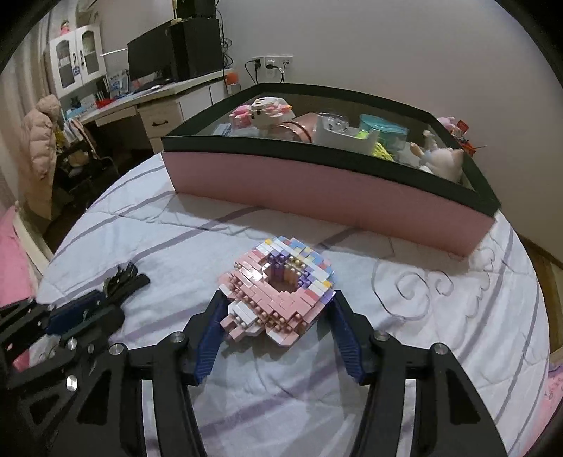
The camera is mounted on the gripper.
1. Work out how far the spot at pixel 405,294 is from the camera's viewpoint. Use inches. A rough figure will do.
5 in.
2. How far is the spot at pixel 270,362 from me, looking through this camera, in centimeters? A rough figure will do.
10 cm.
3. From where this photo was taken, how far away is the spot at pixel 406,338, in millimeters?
99 mm.
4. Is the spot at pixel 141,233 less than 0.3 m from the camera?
Yes.
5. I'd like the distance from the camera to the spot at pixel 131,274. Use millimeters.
127 mm.
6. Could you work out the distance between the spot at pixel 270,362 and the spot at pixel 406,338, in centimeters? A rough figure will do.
8 cm.
